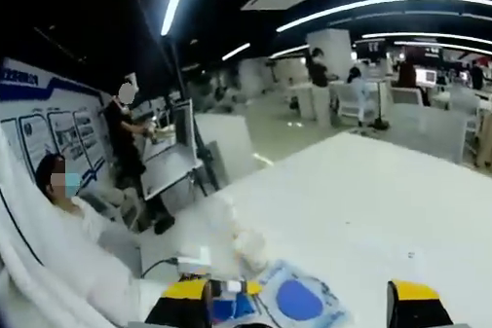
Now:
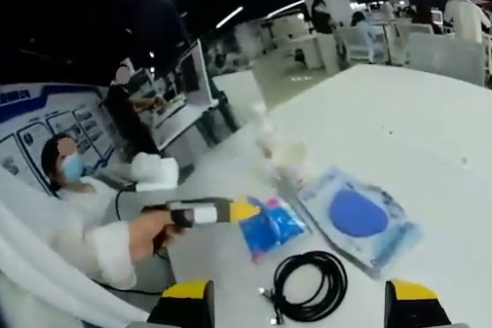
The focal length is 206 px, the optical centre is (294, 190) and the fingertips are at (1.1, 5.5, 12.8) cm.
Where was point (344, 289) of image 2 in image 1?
out of view
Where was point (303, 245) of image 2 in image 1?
[252, 320]
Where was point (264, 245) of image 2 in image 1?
[222, 316]
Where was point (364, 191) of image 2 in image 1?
[306, 281]
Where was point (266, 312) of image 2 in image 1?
out of view
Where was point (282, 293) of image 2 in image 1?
out of view
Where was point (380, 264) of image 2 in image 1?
out of view
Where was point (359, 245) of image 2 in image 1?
[298, 327]
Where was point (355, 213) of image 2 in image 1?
[296, 300]
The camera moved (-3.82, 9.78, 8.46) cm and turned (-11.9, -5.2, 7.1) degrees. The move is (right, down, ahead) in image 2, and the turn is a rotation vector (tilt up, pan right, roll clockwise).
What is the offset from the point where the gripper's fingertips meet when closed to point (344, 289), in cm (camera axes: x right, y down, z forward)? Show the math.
Match in image 1: out of view, so can't triangulate
Depth by eye ≈ 25.5 cm
Right of the camera ≈ 6.9 cm
Down from the camera ≈ 13.7 cm
Offset = (right, down, depth) − fingertips = (6.9, 13.7, 25.5) − (1.1, 5.5, 12.8) = (5.8, 8.2, 12.7) cm
Is that point where the fingertips would close? no
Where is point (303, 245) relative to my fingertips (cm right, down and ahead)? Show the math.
Match in image 1: (252, 320)
Lens distortion: too large to triangulate
Depth by eye ≈ 33.2 cm
Right of the camera ≈ 1.5 cm
Down from the camera ≈ 9.1 cm
Offset = (right, down, depth) − fingertips = (1.5, 9.1, 33.2) − (1.1, 5.5, 12.8) = (0.4, 3.6, 20.4) cm
Is that point where the fingertips would close? no
